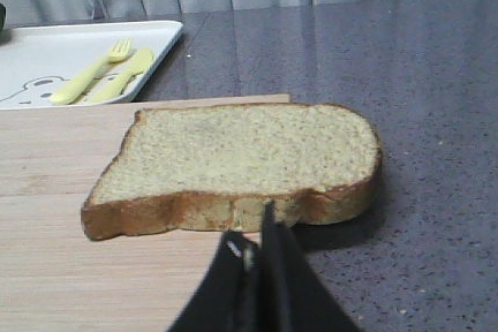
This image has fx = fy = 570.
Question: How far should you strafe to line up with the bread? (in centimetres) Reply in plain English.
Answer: It's 3.1 cm left.

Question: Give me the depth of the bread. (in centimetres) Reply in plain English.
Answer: Around 28.7 cm.

